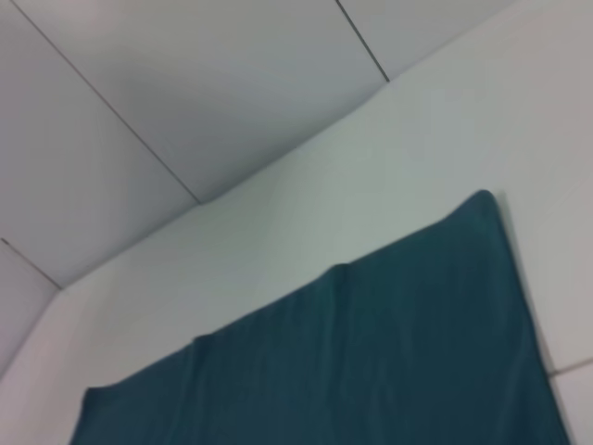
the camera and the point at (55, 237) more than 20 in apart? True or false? True
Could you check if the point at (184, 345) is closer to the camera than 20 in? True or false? False
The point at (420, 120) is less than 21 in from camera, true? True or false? False
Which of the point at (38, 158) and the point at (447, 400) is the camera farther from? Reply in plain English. The point at (38, 158), it's more distant.
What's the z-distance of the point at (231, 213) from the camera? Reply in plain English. Roughly 34.5 in.
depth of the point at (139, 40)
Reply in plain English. It's about 33.7 in away.
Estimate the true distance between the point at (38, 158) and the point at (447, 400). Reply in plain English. I get 34.4 in.
